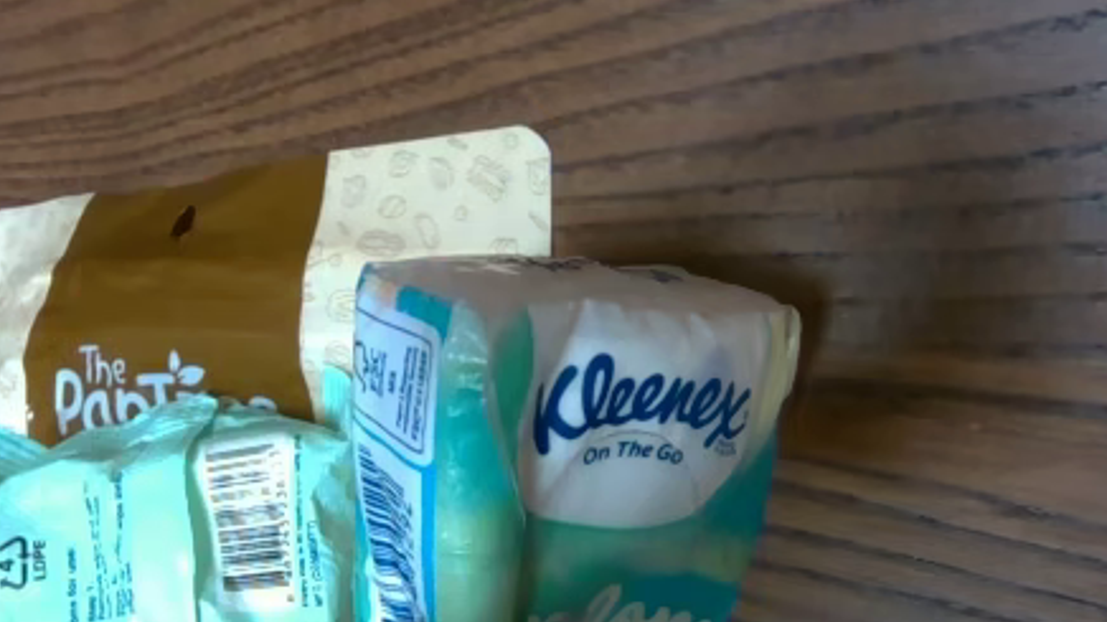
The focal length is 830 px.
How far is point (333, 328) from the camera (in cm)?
14.6
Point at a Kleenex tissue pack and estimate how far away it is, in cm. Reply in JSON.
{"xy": [575, 384], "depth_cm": 7.9}
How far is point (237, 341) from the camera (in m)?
0.153
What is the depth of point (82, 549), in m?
0.144
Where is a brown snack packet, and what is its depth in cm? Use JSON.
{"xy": [168, 290], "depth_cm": 16.1}
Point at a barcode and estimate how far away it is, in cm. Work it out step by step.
Location: (247, 468)
Edges: (246, 445), (251, 587)
Size in pixels = sqrt((251 - 246)^2 + (587 - 445)^2) = 142 px
Real size: about 2.4 cm
Depth = focal length * real size / size in pixels = 830 * 2.4 / 142 = 14.0 cm
